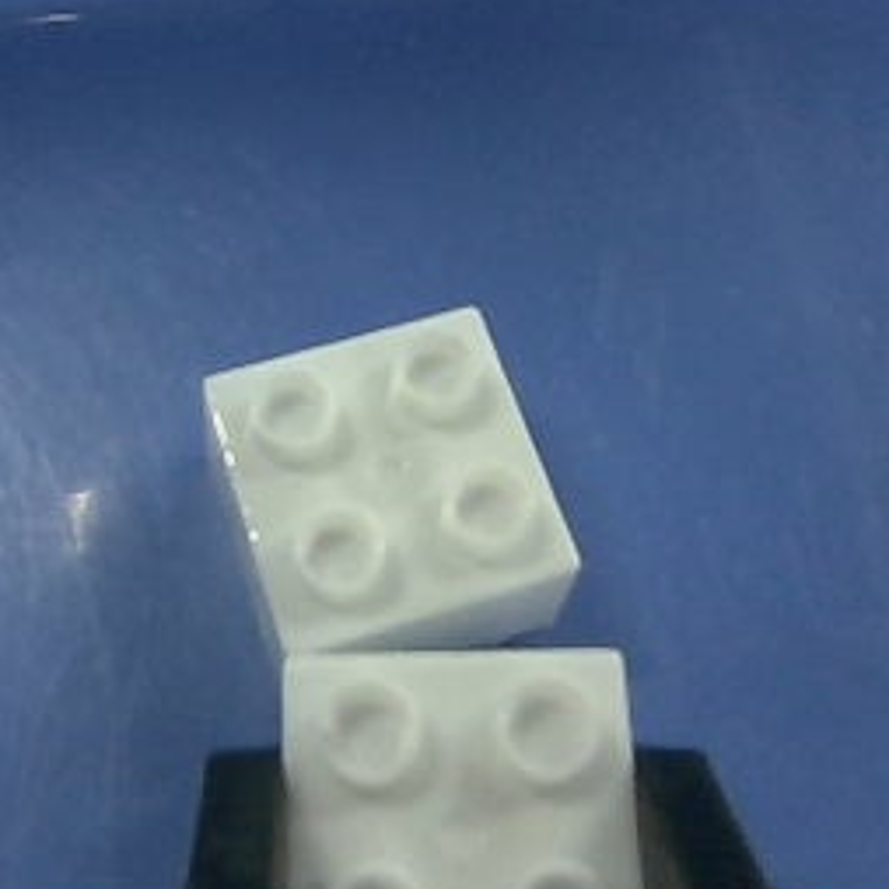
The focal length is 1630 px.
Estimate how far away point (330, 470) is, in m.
0.170
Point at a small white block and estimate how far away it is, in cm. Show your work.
Location: (386, 477)
Edge pixels: (249, 541), (537, 453)
Size in pixels = sqrt((537 - 249)**2 + (541 - 453)**2) = 301 px
Actual size ~ 3.2 cm
Distance = focal length * actual size / size in pixels = 1630 * 3.2 / 301 = 17.3 cm
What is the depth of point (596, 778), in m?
0.145
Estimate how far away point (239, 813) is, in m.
0.143
